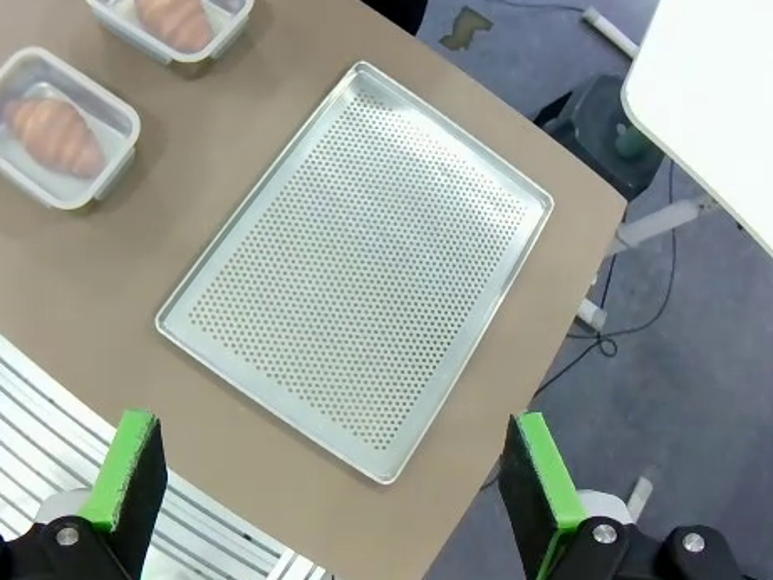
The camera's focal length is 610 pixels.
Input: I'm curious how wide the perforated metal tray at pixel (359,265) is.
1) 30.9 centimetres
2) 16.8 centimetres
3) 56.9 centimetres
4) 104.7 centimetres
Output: 1)
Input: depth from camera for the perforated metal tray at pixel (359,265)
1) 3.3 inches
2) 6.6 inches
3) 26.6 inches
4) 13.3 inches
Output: 3)
